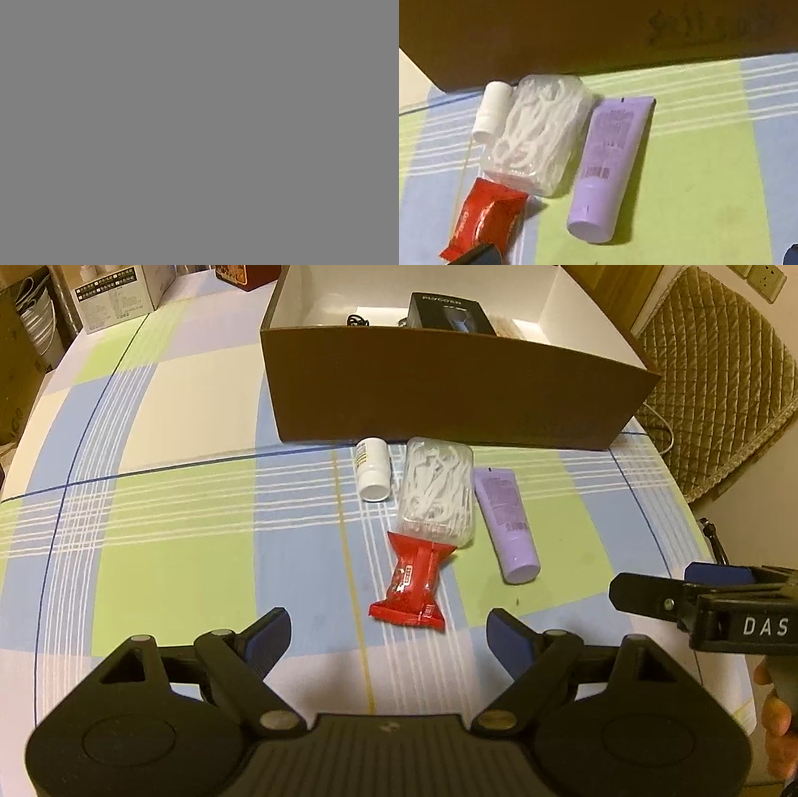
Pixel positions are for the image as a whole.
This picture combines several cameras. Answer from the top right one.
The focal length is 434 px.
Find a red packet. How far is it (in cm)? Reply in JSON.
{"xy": [485, 217], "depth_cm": 26.3}
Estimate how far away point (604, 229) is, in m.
0.242
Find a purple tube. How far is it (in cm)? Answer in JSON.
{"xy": [609, 161], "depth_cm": 26.6}
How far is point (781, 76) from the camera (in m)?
0.289
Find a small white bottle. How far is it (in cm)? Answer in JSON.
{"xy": [490, 107], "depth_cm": 32.1}
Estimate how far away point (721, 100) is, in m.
0.294
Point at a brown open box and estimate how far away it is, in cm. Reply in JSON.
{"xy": [620, 15], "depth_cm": 28.0}
